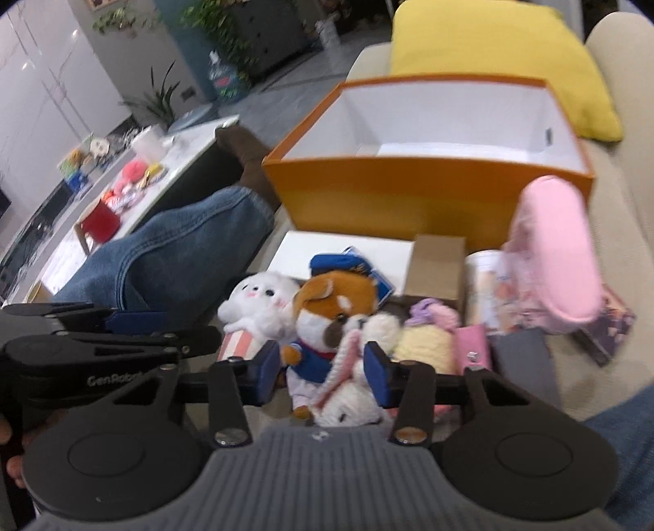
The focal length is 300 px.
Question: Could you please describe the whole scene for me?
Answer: A black and grey gripper with blue-tipped fingers points at a pile of soft toys, boxes and a pink pouch on a pale sofa. An open orange box with a white inside and a yellow cushion sit behind them. Someone in jeans is seated there, and a white table with various items and some plants can be seen in the background.

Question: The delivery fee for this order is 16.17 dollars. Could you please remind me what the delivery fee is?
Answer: It is 16.17 dollars.

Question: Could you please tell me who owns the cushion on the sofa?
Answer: I'm sorry, but the photo can't show who owns it.

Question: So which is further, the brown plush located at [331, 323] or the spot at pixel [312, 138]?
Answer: the spot at pixel [312, 138]

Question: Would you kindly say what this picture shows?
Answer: It shows a gripper in front of a group of small plush toys, with an open box and other items on a light-coloured sofa.

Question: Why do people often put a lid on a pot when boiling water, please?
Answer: A lid keeps heat in, so the water boils sooner.

